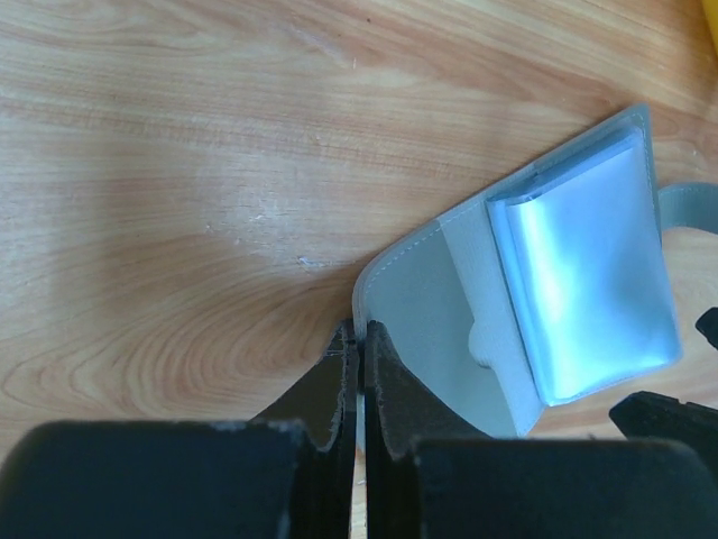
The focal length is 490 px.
**distance camera the point at [680, 138]**
Roughly 21.2 cm

**For the point at [143, 417] and the point at [636, 259], which is farther from the camera?**
The point at [636, 259]

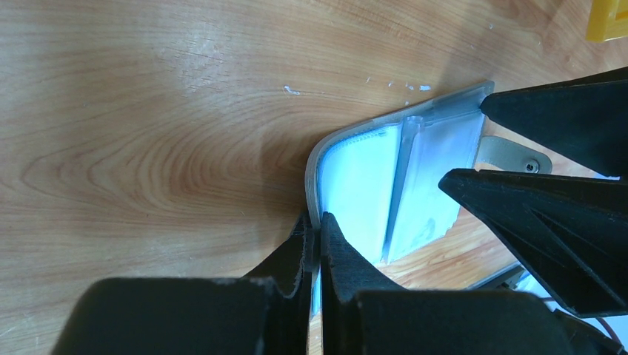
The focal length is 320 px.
**distance camera the point at [241, 265]**
Roughly 14.3 cm

**For the point at [298, 216] and the point at [467, 126], which is farther from the camera?**
The point at [467, 126]

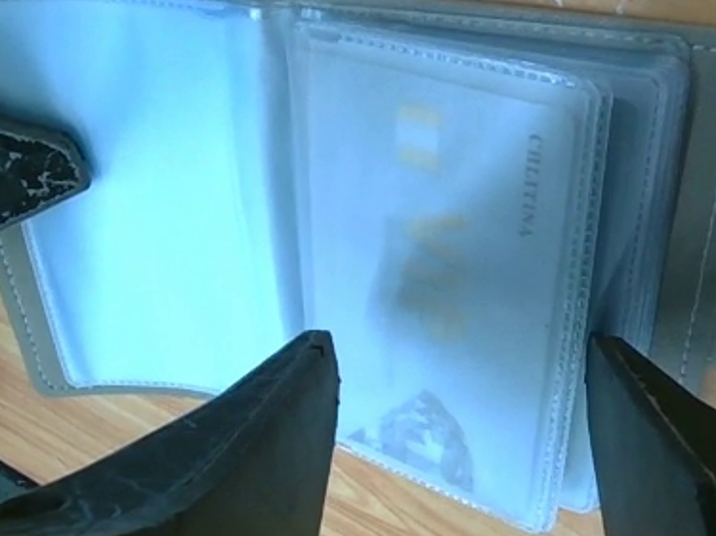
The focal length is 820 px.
**distance camera the point at [464, 252]**
Roughly 14.3 cm

**For the point at [35, 94] and the point at [210, 477], which is farther from the camera?**
The point at [35, 94]

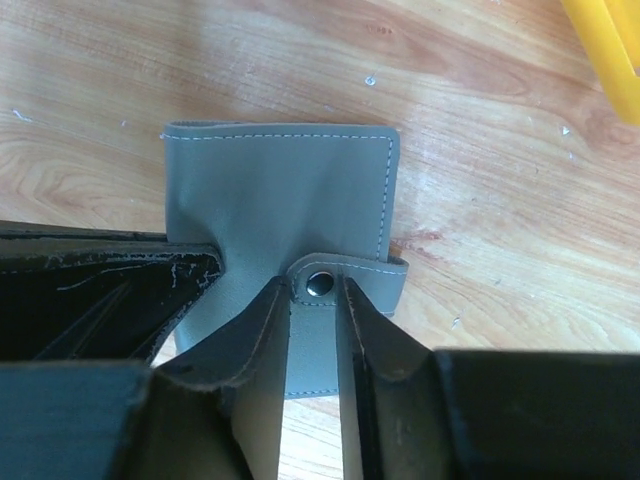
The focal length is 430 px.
**distance camera the point at [622, 126]**
Roughly 14.6 cm

**For the point at [455, 184] and the point at [242, 352], which is farther from the camera?**
The point at [455, 184]

